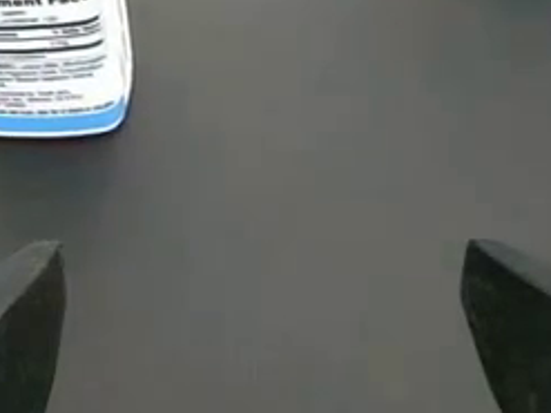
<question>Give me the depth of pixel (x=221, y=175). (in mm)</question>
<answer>191 mm</answer>
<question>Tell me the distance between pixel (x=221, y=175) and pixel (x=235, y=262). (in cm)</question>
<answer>2.6 cm</answer>
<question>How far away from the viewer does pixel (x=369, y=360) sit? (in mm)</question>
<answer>165 mm</answer>
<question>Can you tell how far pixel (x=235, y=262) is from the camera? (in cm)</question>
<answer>17.6 cm</answer>
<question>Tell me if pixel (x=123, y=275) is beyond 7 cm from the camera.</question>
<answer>yes</answer>
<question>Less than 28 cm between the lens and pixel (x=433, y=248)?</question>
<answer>yes</answer>
